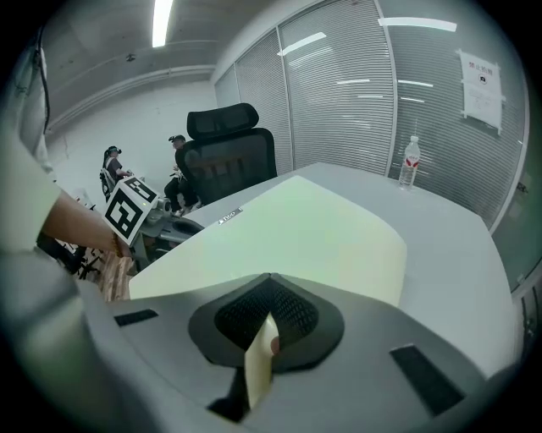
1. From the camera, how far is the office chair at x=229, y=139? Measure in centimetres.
55.1
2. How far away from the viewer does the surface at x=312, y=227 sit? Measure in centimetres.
14.8
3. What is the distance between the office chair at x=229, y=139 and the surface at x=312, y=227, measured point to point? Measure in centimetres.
61.0
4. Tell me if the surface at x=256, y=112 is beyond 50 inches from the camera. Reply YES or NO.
NO.
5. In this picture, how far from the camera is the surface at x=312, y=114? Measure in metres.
1.055
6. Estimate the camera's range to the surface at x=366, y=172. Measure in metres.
0.601
